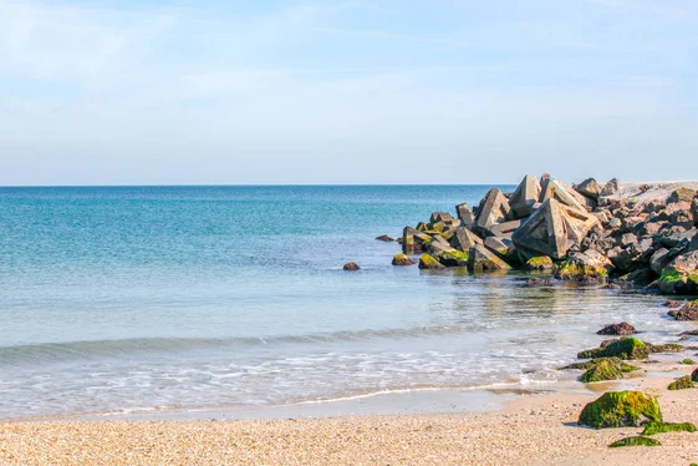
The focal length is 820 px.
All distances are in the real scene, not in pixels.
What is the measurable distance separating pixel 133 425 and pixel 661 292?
57.7 ft

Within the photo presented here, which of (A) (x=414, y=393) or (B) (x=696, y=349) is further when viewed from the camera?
(B) (x=696, y=349)

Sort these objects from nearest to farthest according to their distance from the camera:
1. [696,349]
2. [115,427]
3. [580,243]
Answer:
1. [115,427]
2. [696,349]
3. [580,243]

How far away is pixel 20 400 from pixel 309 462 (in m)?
5.79

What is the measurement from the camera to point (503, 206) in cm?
3549

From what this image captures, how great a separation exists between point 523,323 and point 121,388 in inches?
388

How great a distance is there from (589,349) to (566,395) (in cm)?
381

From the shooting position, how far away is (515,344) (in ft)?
54.6

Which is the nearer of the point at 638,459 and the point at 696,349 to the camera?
the point at 638,459

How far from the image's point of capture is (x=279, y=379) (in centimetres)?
1375

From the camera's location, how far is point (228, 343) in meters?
16.9

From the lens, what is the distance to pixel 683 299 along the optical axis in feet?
73.4

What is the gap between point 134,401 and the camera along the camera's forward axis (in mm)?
12337

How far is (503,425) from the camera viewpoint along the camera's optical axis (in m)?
10.4

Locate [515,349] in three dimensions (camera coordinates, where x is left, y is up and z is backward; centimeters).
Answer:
(-327, -228, -1609)

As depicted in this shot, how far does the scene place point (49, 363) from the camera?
1513 cm

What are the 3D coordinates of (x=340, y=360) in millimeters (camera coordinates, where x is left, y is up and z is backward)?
(161, -2364, -15242)

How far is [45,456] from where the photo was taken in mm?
9127

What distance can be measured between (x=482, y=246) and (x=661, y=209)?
22.9 ft

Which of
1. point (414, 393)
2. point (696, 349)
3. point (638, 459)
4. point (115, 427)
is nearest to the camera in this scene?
point (638, 459)

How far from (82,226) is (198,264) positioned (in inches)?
1276

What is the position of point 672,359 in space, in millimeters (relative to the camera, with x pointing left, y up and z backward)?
(-5719, -2232, -14507)

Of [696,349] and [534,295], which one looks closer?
[696,349]
